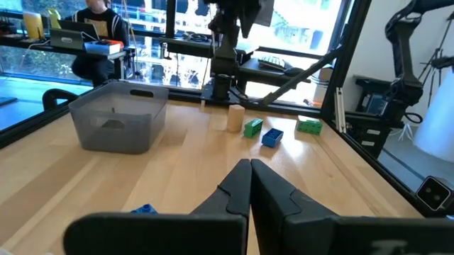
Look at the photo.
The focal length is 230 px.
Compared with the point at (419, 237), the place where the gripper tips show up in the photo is higher.
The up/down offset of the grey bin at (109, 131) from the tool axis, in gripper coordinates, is 3.6 inches down.
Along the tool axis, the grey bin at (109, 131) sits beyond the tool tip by 11.6 inches.
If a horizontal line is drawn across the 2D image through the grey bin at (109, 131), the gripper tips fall below it.
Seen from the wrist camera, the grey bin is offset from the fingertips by 9.1 inches left.
